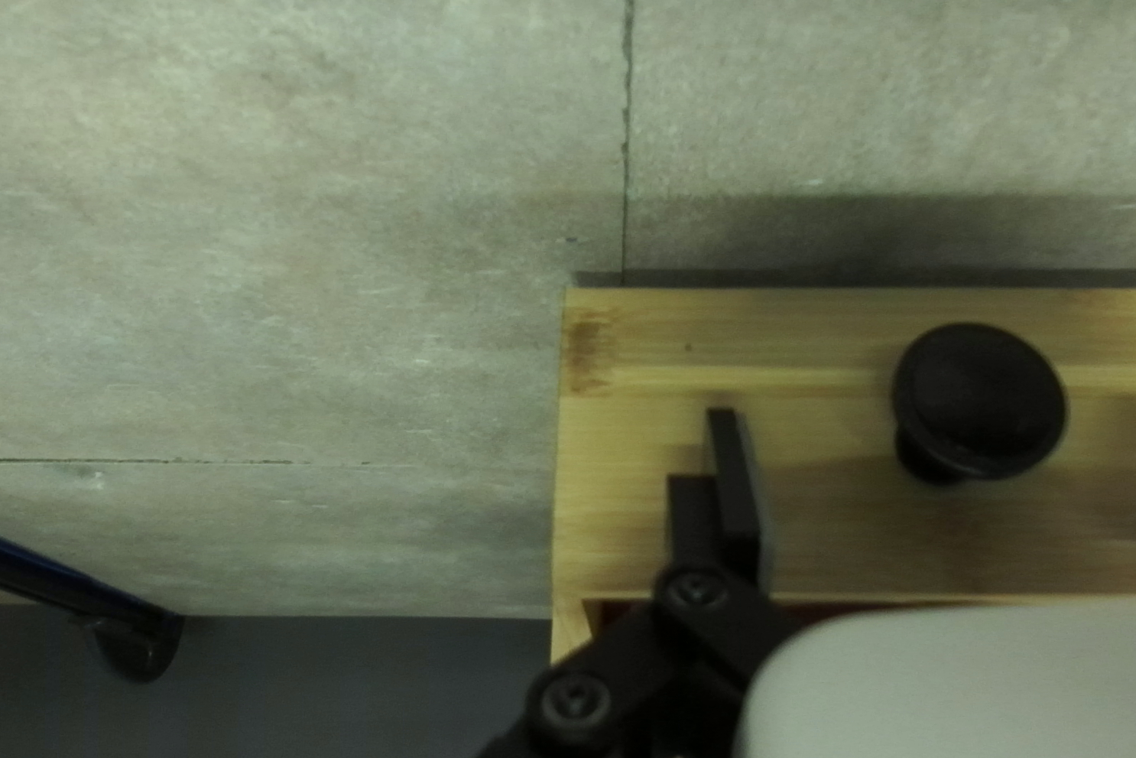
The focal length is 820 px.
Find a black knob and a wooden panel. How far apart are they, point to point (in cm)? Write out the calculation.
Black knob: pixel (977, 400), depth ≈ 15.8 cm
Wooden panel: pixel (810, 359), depth ≈ 17.4 cm
Gap across the image ≈ 3.0 cm
Depth gap = 17.4 - 15.8 = 1.6 cm
Straight-line distance = √(gap across the image² + depth gap²) = √(3.0² + 1.6²) = 3.4 cm
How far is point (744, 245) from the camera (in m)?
0.185
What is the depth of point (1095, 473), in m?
0.165
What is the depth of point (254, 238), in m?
0.184
